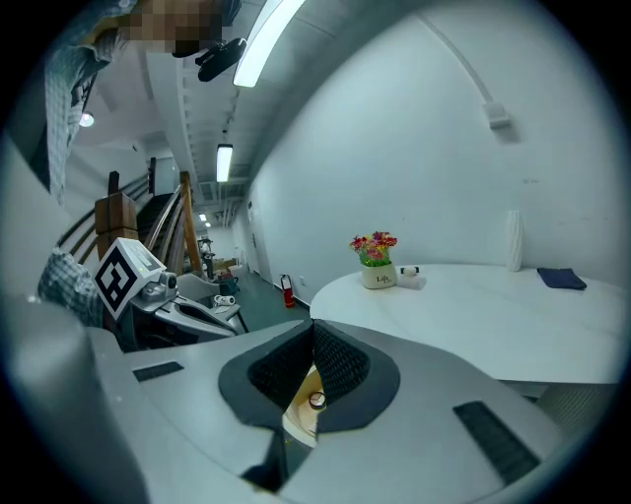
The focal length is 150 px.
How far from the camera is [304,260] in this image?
5.310 feet

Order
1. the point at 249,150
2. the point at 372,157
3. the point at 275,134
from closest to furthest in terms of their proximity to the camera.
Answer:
the point at 372,157 → the point at 275,134 → the point at 249,150

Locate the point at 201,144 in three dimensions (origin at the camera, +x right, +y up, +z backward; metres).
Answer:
(-1.740, 1.621, -1.637)

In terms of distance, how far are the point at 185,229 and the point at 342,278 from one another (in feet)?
8.358

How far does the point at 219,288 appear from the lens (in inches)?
50.42

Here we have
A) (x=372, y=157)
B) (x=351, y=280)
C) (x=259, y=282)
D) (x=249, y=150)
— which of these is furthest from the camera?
(x=259, y=282)

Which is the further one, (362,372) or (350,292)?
(350,292)

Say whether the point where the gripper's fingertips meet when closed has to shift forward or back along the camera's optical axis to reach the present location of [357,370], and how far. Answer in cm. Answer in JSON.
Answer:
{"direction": "back", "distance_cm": 4.2}

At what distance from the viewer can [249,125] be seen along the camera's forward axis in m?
1.633

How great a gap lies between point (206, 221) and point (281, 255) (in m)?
3.585

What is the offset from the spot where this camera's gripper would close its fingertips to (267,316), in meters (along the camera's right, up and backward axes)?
(-0.621, -0.798, -1.677)

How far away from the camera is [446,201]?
497 mm

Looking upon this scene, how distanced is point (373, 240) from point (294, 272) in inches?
60.90

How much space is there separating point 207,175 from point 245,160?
93.7cm

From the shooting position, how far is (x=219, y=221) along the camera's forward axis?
420.8 cm

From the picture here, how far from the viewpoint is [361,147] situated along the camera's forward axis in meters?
0.765

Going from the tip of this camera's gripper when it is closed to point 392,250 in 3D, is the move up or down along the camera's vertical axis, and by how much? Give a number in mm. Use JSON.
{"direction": "up", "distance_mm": 54}

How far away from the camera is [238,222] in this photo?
429.2 centimetres

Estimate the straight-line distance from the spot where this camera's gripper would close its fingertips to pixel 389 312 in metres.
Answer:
0.318

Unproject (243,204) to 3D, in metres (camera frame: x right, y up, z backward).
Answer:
(-2.009, 1.277, -3.752)

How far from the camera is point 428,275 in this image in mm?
487

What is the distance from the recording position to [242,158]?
2412 millimetres

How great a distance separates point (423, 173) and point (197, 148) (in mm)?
2878

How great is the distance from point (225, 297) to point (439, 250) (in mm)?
1597

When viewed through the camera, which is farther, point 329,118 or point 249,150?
point 249,150

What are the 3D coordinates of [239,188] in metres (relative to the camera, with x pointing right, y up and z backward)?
(-2.021, 1.632, -3.485)

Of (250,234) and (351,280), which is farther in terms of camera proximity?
(250,234)
